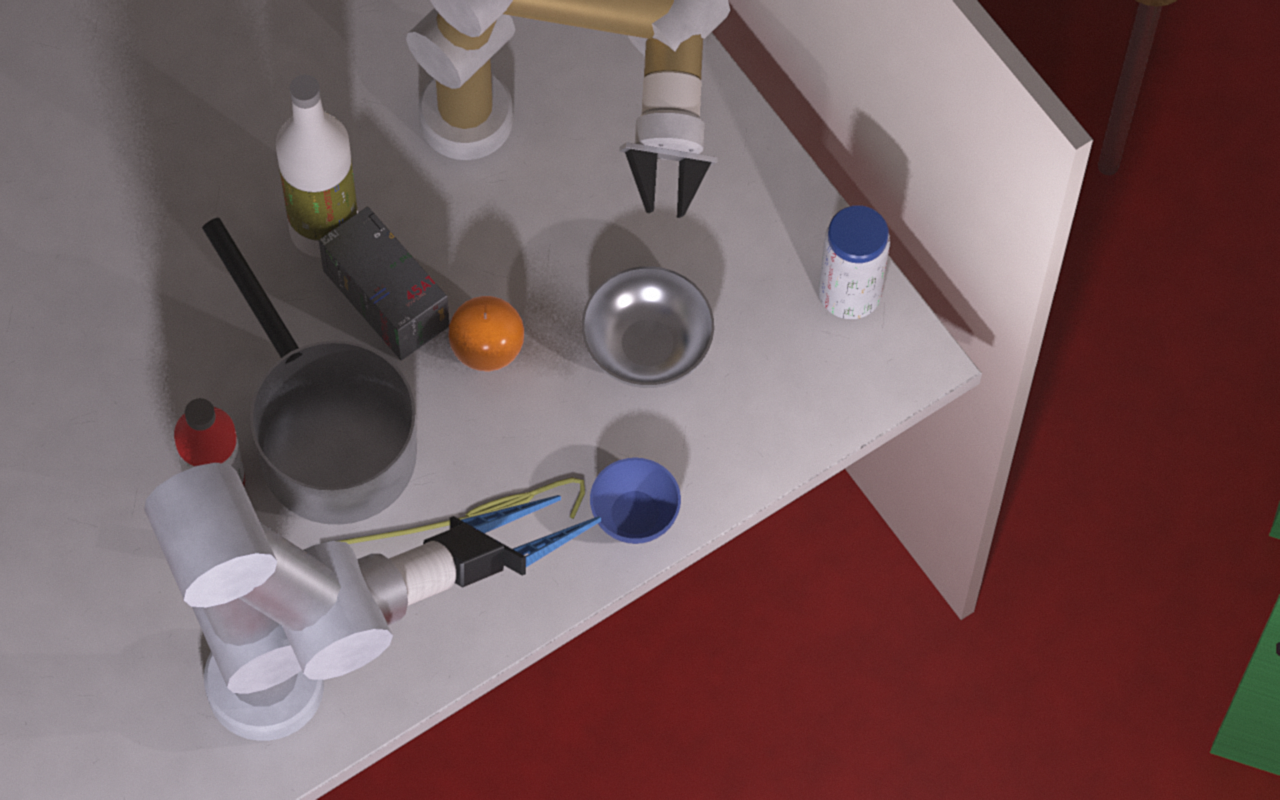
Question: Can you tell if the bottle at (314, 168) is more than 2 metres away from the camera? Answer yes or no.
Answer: yes

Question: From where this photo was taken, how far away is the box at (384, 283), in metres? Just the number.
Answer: 3.86

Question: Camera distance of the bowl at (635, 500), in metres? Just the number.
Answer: 3.84

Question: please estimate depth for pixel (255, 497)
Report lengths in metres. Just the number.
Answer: 3.84

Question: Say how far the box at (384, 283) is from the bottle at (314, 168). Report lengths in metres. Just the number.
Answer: 0.16

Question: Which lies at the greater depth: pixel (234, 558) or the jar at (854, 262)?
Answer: jar at (854, 262)

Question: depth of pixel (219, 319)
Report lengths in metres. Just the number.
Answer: 3.93

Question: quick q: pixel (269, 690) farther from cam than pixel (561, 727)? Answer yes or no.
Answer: no

